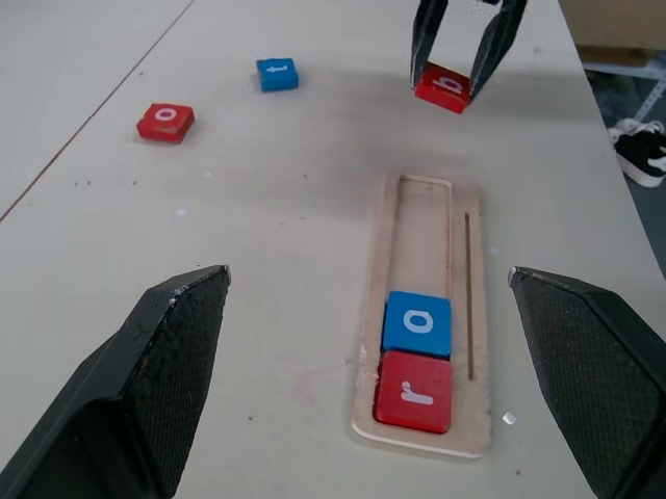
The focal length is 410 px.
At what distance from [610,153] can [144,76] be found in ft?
1.19

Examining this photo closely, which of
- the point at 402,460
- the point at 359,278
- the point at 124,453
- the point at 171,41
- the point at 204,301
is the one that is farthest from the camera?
the point at 171,41

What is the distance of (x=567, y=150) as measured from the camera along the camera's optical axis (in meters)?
0.30

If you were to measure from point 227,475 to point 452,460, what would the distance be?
90 millimetres

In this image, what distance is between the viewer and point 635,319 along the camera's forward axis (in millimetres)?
70

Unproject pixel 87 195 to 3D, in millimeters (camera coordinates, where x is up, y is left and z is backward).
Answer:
(34, 146, -245)

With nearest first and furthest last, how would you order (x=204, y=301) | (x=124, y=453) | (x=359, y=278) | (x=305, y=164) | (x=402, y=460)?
1. (x=124, y=453)
2. (x=204, y=301)
3. (x=402, y=460)
4. (x=359, y=278)
5. (x=305, y=164)

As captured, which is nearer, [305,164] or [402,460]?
[402,460]

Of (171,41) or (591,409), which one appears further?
(171,41)

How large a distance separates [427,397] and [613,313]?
0.12 meters

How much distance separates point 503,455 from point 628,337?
0.414 ft

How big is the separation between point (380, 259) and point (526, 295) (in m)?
0.13

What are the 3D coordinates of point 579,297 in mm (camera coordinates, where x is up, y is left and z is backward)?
(-9, -47, -77)

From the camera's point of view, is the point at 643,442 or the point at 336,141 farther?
the point at 336,141

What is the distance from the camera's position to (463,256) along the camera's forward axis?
0.737 ft

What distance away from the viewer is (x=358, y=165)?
10.61 inches

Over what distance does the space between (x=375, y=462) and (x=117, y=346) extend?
13.3 cm

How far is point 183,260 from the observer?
21.7 cm

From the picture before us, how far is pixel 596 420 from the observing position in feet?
0.23

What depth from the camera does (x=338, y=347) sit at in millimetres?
192

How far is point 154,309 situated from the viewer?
7.1cm

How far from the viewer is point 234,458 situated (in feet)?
0.53

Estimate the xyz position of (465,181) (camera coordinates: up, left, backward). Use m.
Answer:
(0.046, -0.087, -0.263)
